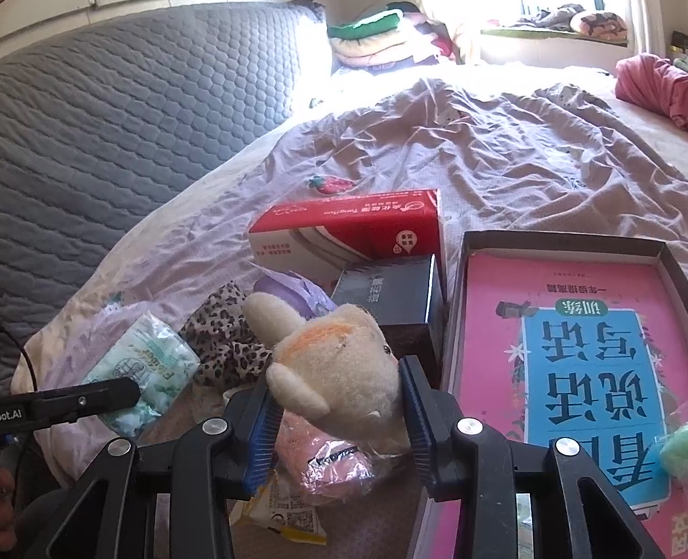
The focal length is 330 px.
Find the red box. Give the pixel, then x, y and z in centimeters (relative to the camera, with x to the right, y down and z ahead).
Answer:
(353, 232), at (0.7, -3.9, 27.1)

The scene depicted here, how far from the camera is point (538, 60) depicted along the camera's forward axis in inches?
75.77

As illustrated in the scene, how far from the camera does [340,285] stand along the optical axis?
0.248 metres

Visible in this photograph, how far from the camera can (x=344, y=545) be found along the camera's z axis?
0.497ft

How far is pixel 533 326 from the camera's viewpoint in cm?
22.8

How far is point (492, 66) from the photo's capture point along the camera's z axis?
48.53 inches

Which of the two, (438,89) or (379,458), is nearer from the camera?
(379,458)

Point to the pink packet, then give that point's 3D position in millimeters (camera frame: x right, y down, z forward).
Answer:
[325,457], at (-9, 91, 153)

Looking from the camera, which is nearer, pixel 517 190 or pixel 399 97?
pixel 517 190

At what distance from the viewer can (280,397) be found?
0.290 ft

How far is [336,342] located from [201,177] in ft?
2.733

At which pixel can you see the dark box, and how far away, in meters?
[391,296], 0.220 meters

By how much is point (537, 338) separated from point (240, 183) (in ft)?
1.883

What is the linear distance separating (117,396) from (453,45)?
2.687 m

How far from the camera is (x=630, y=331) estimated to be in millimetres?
192

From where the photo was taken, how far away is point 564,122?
51.0 cm

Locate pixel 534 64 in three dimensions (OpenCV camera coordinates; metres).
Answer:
(1.559, -1.757, 1.958)

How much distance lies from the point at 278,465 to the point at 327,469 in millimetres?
42

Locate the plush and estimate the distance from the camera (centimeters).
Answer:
[341,365], 9.7 centimeters

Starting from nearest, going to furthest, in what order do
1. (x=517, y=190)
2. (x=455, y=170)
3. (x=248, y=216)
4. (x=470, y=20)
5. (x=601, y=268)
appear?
(x=601, y=268) → (x=517, y=190) → (x=455, y=170) → (x=248, y=216) → (x=470, y=20)

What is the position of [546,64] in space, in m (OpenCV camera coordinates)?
(1.653, -1.754, 1.918)
